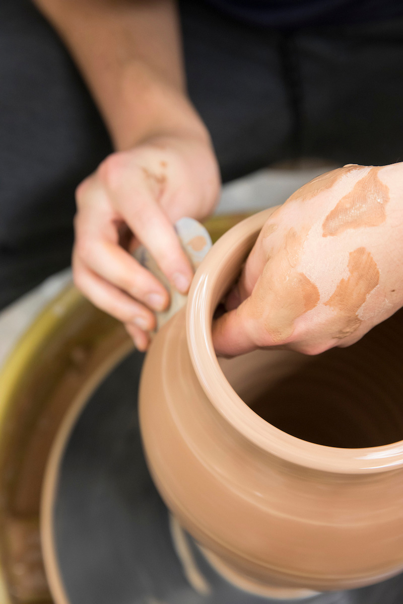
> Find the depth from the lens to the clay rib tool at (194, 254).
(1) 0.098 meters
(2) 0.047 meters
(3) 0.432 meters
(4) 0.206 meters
(3) 0.432 meters
